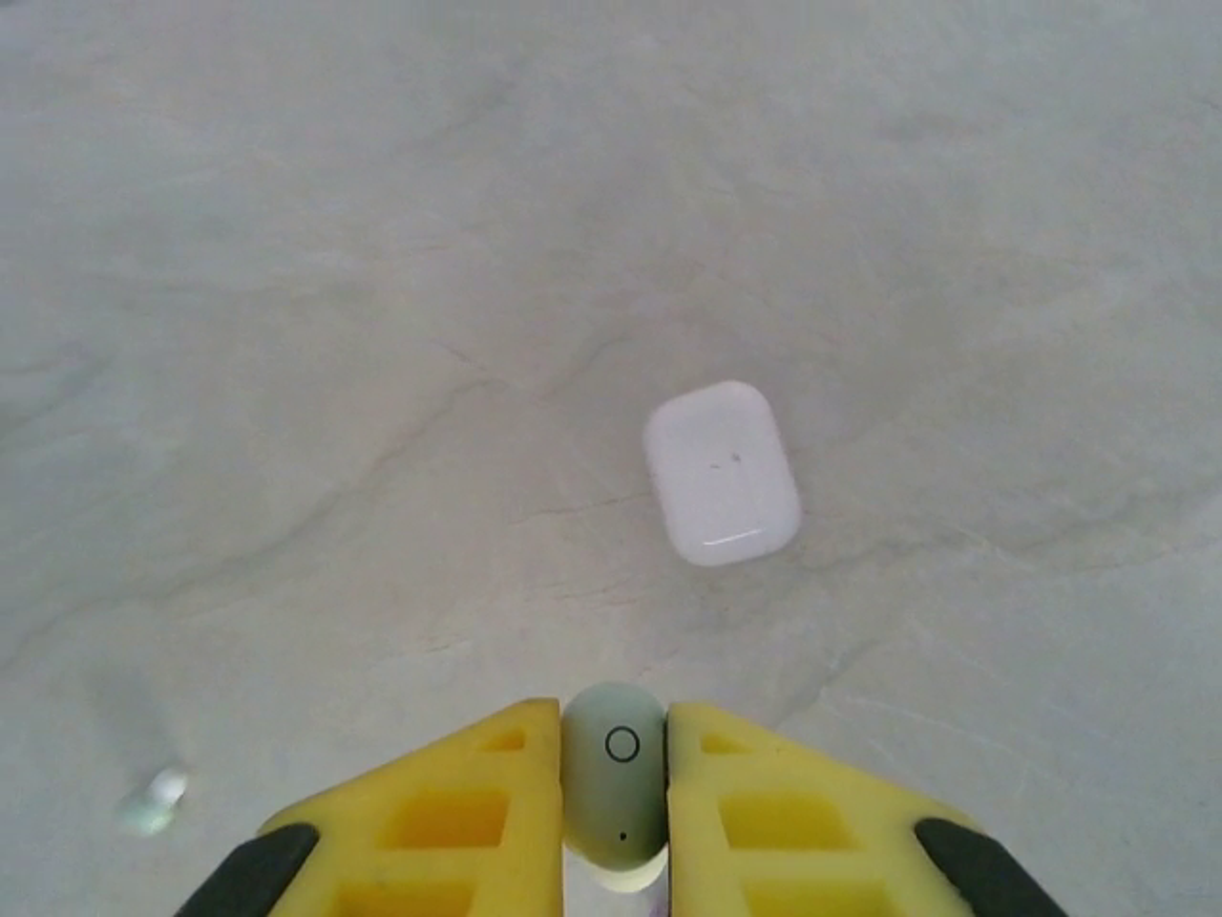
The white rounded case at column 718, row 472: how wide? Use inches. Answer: Maybe 1.7 inches.
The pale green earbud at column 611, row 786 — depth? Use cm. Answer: The pale green earbud at column 611, row 786 sits about 8.9 centimetres away.
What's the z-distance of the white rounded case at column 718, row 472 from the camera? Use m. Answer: About 0.245 metres from the camera.
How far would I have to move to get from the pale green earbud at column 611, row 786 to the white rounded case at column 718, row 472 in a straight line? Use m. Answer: ~0.164 metres
